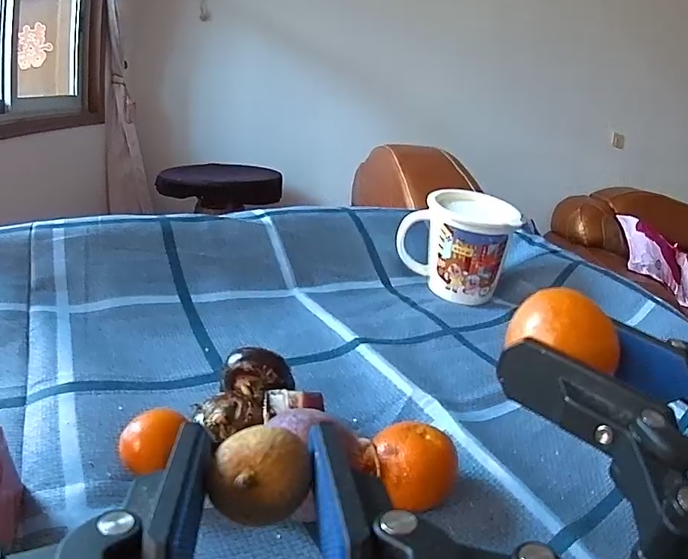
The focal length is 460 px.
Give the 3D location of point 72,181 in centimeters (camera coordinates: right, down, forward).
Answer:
(-121.5, -47.8, 181.2)

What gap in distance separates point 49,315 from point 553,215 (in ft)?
8.888

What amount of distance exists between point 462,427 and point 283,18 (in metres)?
2.455

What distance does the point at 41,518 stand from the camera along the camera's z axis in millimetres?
150

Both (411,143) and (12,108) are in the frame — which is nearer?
(12,108)

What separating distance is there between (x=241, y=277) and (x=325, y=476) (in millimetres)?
332

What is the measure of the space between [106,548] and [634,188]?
3232 millimetres

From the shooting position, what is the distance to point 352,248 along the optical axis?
484 mm

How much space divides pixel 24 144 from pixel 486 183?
231.5 centimetres

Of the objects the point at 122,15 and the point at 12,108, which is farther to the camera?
the point at 122,15

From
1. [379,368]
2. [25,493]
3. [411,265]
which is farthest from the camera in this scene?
[411,265]

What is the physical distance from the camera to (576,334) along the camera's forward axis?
12.0 cm

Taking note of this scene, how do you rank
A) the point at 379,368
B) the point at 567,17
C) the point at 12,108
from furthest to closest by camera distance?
the point at 567,17 → the point at 12,108 → the point at 379,368

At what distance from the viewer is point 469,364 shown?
1.141ft

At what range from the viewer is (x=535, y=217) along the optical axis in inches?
102.22

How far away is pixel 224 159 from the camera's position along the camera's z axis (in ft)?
7.973

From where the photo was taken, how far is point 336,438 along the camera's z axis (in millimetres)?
108

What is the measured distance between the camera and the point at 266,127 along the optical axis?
238.4 centimetres

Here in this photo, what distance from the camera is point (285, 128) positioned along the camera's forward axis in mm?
2390

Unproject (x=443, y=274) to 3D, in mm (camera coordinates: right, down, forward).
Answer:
(101, -6, 459)

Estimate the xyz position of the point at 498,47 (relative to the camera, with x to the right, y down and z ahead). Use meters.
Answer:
(0.916, -1.294, 2.258)

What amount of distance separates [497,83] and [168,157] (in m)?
1.896

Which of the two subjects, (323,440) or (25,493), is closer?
(323,440)
